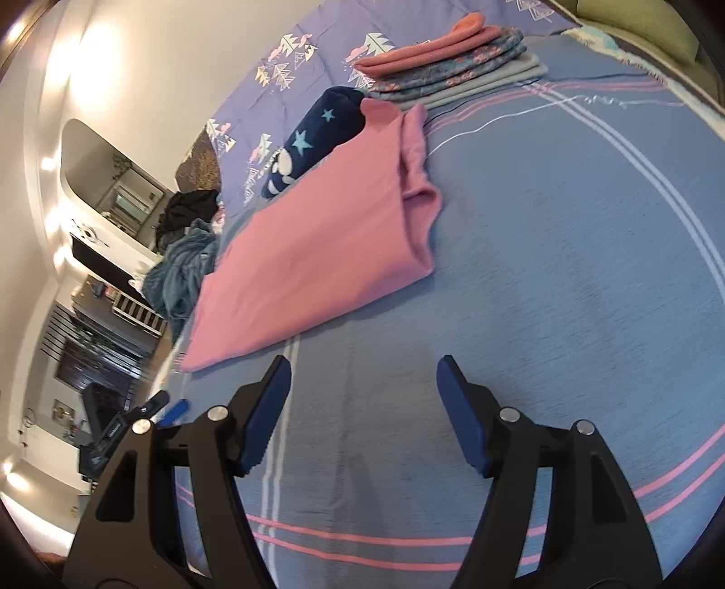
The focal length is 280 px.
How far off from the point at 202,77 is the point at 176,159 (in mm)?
631

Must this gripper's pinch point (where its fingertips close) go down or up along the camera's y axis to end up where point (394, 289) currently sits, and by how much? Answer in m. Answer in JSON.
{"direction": "up", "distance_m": 0.035}

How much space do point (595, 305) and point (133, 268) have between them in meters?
3.77

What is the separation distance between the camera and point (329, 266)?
235mm

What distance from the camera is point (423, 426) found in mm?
121

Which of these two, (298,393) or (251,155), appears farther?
(251,155)

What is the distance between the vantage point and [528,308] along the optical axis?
11.7cm

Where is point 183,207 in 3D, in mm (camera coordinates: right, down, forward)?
(-912, -404, 1162)

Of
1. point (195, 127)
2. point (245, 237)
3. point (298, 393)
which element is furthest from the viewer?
point (195, 127)

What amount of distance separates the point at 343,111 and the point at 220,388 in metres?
0.47

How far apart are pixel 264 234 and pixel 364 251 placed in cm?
25.2

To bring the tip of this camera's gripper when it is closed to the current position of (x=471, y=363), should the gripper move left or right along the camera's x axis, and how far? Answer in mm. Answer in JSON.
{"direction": "right", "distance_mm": 51}

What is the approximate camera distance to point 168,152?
1.35 metres

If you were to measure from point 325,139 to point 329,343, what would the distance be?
0.42 metres

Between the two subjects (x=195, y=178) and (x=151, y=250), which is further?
(x=151, y=250)

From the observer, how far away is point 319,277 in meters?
0.24

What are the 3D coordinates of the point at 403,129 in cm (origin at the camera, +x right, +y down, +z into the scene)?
(4.4, -17.3, 27.0)

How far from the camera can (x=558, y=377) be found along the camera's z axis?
93mm

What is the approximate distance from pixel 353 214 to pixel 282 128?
0.87 meters

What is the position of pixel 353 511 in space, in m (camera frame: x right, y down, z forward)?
(-0.005, 0.119, 0.113)

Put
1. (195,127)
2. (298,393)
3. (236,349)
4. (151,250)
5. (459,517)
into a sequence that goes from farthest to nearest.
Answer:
(151,250), (195,127), (236,349), (298,393), (459,517)

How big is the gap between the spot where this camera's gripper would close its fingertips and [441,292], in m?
0.06

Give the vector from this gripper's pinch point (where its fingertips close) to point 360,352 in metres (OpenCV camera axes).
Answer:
(-0.003, 0.004, 0.041)

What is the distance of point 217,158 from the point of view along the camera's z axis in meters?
1.16

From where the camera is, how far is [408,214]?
20.2 cm

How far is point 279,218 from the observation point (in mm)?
392
